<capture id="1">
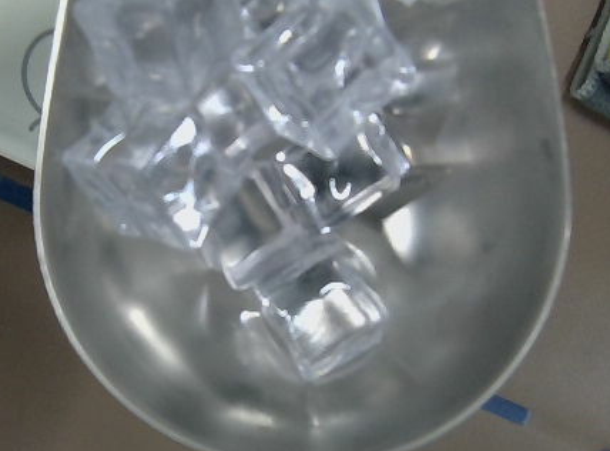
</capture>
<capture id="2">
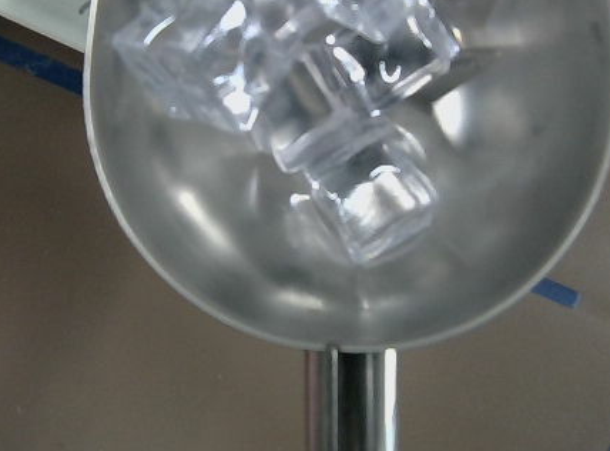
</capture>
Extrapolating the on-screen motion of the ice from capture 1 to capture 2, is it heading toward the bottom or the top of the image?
The top
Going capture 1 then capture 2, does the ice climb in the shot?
Yes
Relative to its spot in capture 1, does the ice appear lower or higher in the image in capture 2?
Higher
